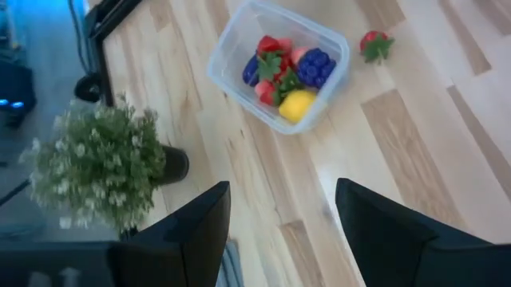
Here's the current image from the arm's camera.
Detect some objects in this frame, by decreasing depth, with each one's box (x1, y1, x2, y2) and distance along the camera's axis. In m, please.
- blue cloth: [216, 242, 244, 287]; 0.405 m
- purple grape bunch: [242, 54, 259, 87]; 0.385 m
- red strawberry: [274, 54, 294, 81]; 0.363 m
- red strawberry: [277, 37, 293, 54]; 0.362 m
- red strawberry: [255, 80, 279, 106]; 0.360 m
- clear plastic container: [208, 0, 350, 134]; 0.355 m
- red strawberry: [257, 35, 281, 55]; 0.355 m
- red strawberry: [291, 47, 310, 66]; 0.351 m
- yellow lemon: [279, 90, 316, 124]; 0.336 m
- purple grape bunch: [297, 48, 336, 89]; 0.321 m
- potted plant: [22, 104, 188, 231]; 0.315 m
- red strawberry: [360, 30, 394, 62]; 0.305 m

